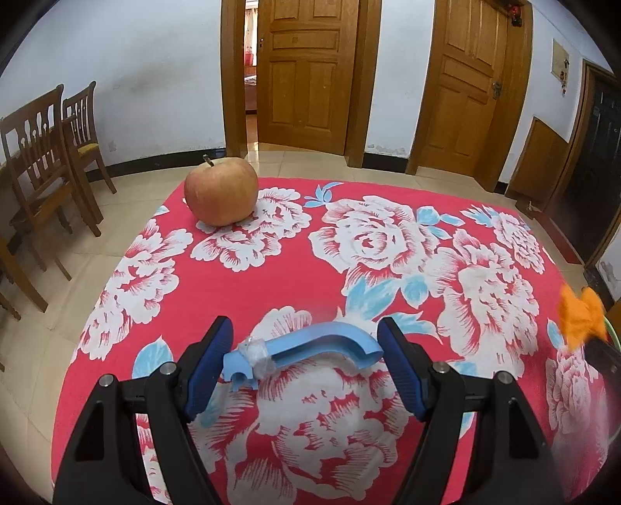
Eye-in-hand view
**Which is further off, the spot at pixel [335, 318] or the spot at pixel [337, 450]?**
the spot at pixel [335, 318]

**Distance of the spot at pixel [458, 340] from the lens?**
142 mm

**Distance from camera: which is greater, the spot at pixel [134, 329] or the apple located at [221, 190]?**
the apple located at [221, 190]

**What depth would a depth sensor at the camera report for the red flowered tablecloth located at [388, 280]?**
182 mm

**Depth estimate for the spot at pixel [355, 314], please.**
159 mm

